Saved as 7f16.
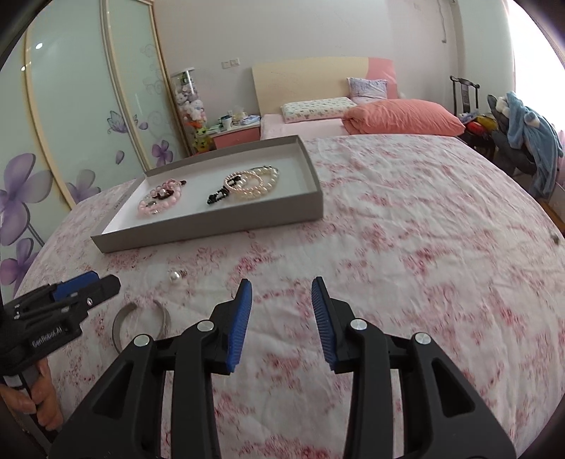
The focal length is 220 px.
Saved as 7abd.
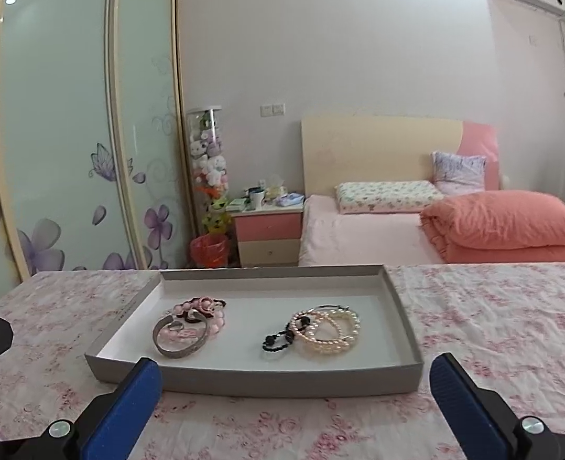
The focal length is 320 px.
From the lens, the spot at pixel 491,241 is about 1.033 m away.
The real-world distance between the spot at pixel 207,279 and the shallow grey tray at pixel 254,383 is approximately 0.233 m.
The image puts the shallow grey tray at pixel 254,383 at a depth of 0.248 m.
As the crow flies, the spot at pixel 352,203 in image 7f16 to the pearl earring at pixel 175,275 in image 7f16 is 0.205 m.
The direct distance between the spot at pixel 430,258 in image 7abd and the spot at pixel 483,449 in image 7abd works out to 1.305 m.
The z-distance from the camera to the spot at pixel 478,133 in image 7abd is 2.035 m.
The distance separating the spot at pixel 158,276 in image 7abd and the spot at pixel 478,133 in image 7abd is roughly 2.415 m.
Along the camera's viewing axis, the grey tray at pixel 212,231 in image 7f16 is 0.230 m out.
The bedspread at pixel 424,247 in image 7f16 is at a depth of 0.176 m.
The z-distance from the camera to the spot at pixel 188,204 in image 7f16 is 0.302 m.
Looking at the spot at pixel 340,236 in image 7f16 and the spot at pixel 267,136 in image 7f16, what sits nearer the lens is the spot at pixel 340,236 in image 7f16.
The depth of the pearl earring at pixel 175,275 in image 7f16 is 0.190 m.
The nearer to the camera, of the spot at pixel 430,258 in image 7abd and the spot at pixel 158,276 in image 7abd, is the spot at pixel 158,276 in image 7abd.
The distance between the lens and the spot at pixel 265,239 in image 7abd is 2.135 m.
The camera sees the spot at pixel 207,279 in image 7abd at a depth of 0.457 m.
